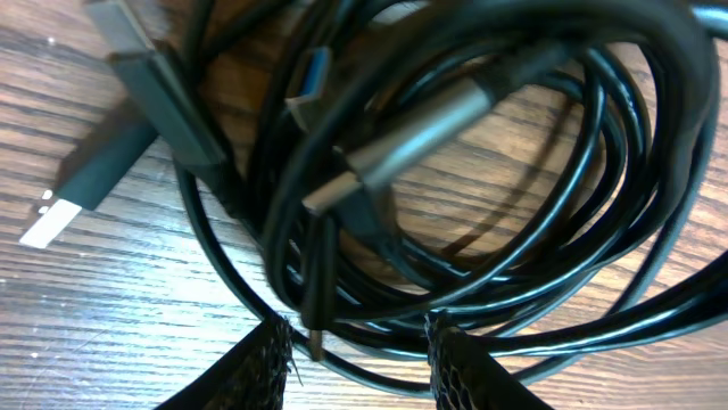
Looking from the camera, how much further away is the spot at pixel (560, 221) than the spot at pixel (64, 271)?
(A) 1.1 cm
(B) 2.1 cm
(C) 0.6 cm
B
What is the distance between the camera and the spot at pixel (619, 60)?
(A) 9.2 cm
(B) 6.1 cm
A
how far between the spot at pixel (56, 170) and the spot at pixel (511, 352)
(A) 20.8 cm
(B) 11.9 cm
B
